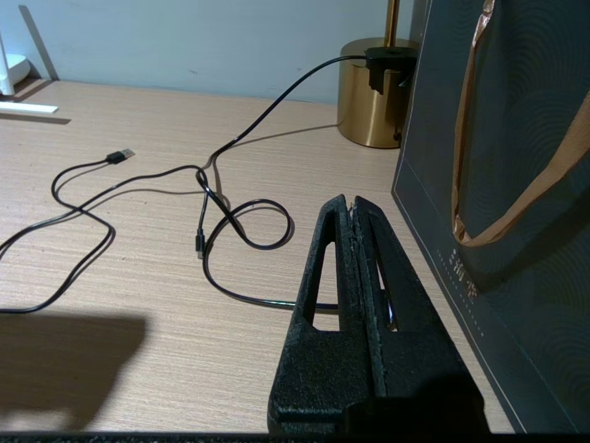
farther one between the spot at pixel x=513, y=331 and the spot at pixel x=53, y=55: the spot at pixel x=53, y=55
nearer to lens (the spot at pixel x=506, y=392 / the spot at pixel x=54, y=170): the spot at pixel x=506, y=392
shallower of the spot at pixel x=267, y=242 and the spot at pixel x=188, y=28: the spot at pixel x=267, y=242
